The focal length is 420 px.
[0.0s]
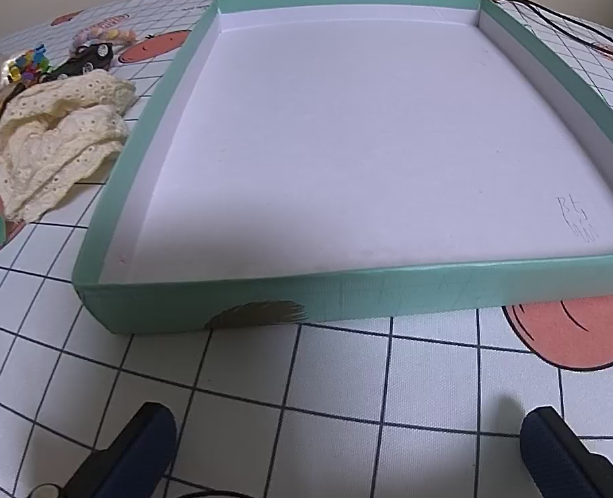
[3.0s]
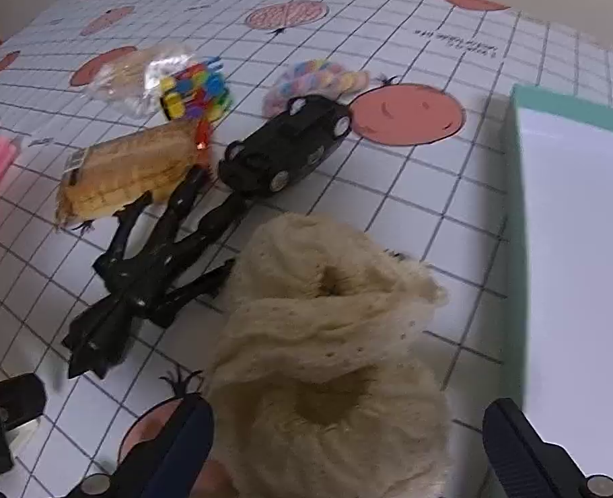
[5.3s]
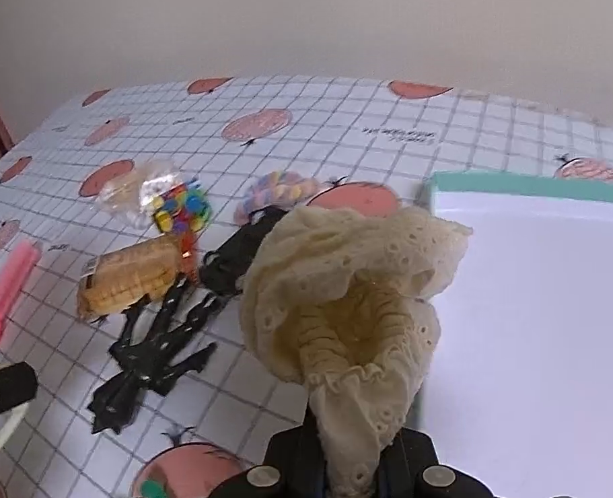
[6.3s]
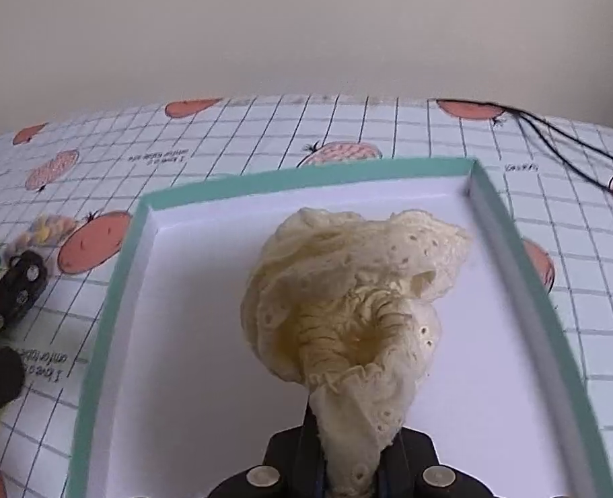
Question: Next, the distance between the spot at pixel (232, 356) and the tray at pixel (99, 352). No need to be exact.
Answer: 3 in

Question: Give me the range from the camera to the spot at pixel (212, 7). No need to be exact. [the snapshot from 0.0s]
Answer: 11 in

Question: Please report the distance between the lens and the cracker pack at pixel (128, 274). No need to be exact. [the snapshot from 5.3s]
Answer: 11 in

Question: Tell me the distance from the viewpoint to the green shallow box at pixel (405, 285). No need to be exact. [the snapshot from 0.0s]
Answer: 5 in

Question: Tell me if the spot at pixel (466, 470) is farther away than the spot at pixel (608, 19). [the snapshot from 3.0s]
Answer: no

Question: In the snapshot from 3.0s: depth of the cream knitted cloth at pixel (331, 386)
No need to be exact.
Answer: 5 in

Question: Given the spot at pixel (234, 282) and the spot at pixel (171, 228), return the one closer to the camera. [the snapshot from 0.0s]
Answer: the spot at pixel (234, 282)

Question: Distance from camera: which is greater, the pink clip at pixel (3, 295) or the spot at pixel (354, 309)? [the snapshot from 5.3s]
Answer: the pink clip at pixel (3, 295)

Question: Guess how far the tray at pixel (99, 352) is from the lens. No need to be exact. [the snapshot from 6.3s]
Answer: 8 in

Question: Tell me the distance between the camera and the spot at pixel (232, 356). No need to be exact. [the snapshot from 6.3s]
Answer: 8 in

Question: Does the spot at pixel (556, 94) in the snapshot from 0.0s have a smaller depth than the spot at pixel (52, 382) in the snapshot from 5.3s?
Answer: yes

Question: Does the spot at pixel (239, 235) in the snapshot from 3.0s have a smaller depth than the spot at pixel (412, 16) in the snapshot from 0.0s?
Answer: yes

